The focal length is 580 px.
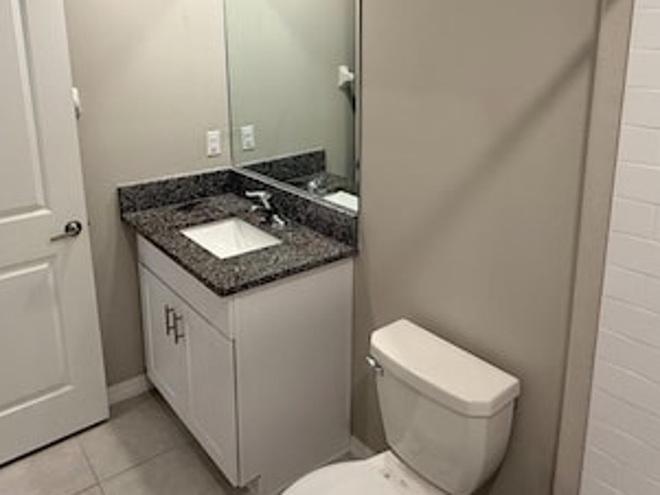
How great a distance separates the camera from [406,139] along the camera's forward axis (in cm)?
173

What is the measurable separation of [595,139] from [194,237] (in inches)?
56.0

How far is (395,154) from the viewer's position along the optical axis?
1.78 meters

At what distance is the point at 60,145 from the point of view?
77.8 inches

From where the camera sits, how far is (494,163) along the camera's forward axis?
1.52 m

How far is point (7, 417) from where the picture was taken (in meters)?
2.19

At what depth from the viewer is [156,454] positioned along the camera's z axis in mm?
2315

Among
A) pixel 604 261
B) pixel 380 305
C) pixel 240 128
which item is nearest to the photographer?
pixel 604 261

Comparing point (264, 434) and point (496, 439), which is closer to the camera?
point (496, 439)

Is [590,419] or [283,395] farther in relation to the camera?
[283,395]

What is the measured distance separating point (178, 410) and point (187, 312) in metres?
0.49

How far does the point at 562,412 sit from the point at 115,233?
1.71 metres

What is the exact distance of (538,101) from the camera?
54.1 inches

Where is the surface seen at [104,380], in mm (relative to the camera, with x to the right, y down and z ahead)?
(-916, 511, 2406)

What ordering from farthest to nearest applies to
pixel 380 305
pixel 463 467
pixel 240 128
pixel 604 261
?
1. pixel 240 128
2. pixel 380 305
3. pixel 463 467
4. pixel 604 261

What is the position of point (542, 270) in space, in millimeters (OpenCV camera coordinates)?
(513, 41, 1488)

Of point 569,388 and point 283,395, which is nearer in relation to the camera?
point 569,388

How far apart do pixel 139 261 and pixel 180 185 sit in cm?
36

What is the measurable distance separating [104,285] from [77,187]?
1.59 feet

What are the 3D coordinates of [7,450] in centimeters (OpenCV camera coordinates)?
(-120, 72, 223)

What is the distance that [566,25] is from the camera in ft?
4.16

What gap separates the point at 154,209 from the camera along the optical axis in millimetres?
2393

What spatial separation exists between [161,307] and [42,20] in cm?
112
